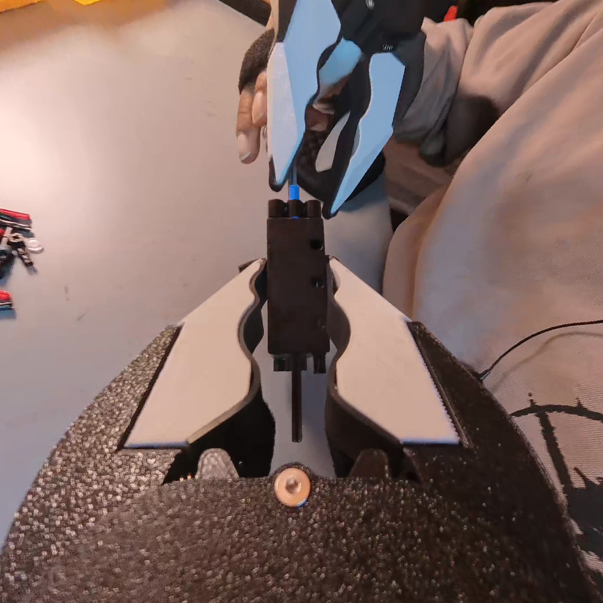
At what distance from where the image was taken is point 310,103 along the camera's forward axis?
0.148 metres

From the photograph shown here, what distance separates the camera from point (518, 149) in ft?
0.768

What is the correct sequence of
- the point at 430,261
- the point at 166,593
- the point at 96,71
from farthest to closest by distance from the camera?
the point at 96,71 → the point at 430,261 → the point at 166,593

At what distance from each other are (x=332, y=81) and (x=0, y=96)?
0.277 m

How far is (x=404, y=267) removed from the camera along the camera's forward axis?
30.0 cm

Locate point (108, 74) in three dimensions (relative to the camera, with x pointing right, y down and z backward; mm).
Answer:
(-202, -237, -311)

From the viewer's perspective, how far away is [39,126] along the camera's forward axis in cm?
24.9

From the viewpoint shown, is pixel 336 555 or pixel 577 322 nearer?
pixel 336 555

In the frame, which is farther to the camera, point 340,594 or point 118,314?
point 118,314

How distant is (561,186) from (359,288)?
0.609 feet

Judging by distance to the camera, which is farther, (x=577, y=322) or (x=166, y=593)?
(x=577, y=322)

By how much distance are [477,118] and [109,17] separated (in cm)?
45.3

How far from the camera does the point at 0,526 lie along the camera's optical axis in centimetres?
14.0

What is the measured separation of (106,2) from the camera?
0.372 metres

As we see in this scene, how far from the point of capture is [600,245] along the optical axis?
172 mm

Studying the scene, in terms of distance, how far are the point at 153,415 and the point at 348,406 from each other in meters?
0.044

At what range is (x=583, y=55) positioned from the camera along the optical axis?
21.8cm

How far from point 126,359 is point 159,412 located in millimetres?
148

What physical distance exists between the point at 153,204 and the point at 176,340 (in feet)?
0.701

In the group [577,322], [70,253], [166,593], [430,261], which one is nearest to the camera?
[166,593]

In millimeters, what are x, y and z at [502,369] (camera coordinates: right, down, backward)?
(135, 46, -205)

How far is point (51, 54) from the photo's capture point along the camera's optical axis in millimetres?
292

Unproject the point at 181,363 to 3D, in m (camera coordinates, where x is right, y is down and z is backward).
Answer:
(-0.032, 0.017, -0.082)
